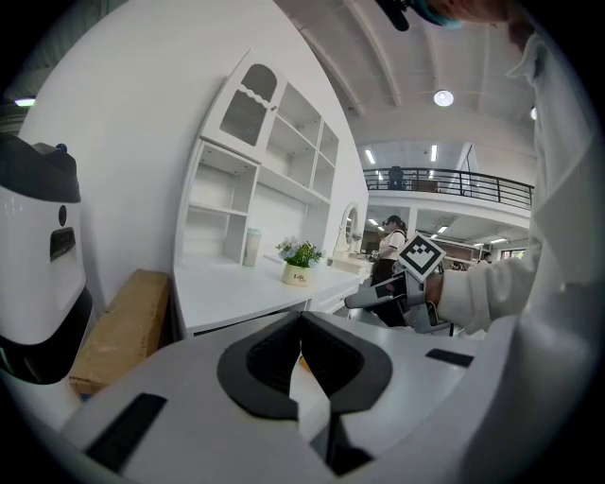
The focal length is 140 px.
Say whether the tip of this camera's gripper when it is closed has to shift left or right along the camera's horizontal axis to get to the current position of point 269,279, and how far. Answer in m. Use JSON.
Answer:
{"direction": "left", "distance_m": 0.136}

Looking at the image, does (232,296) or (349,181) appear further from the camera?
(349,181)

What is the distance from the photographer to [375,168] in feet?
14.404

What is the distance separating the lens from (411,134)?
3.336m

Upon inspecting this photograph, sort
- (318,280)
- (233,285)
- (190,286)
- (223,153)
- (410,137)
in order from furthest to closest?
1. (410,137)
2. (318,280)
3. (223,153)
4. (233,285)
5. (190,286)

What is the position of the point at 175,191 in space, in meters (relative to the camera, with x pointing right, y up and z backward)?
(-0.622, 0.253, -0.551)

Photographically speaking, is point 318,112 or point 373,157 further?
point 373,157

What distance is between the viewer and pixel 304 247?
0.558 m

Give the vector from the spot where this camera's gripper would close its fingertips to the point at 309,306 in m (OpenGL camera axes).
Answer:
(0.024, -0.185, -0.389)

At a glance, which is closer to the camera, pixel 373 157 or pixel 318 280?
pixel 318 280

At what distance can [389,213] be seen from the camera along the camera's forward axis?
165.81 inches

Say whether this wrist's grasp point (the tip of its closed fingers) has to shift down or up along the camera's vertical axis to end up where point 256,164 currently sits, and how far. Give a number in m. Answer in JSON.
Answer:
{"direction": "up", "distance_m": 0.419}

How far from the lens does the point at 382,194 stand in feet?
13.479

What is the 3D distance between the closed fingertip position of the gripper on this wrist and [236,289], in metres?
0.376

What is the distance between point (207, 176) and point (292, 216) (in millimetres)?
703

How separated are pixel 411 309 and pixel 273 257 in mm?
891

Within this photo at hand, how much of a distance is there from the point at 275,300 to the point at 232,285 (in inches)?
6.20

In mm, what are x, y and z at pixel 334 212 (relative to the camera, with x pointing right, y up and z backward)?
(414, 377, -1738)

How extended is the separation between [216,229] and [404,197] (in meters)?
4.925

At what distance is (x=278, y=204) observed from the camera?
3.456 feet

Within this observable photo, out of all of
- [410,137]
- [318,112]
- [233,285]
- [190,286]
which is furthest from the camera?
[410,137]

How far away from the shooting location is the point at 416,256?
19.8cm

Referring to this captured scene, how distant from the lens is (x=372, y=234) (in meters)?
4.230

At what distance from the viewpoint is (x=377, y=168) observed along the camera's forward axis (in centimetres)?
435.7

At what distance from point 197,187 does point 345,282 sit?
93.5cm

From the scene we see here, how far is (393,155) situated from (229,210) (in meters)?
5.633

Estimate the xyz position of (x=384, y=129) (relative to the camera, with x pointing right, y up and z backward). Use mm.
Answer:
(2762, 3770, -3605)
